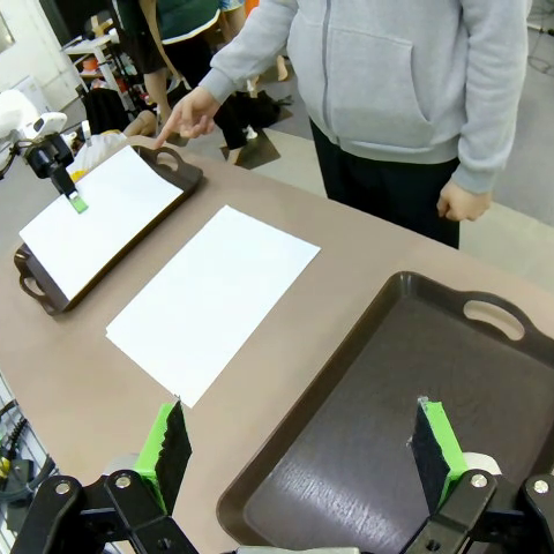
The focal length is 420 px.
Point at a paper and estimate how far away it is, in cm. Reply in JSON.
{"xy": [182, 329], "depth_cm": 58.7}
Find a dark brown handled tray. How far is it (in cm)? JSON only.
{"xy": [334, 481], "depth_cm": 42.2}
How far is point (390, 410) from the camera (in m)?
0.457
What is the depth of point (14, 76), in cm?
295.6
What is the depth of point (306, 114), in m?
2.473
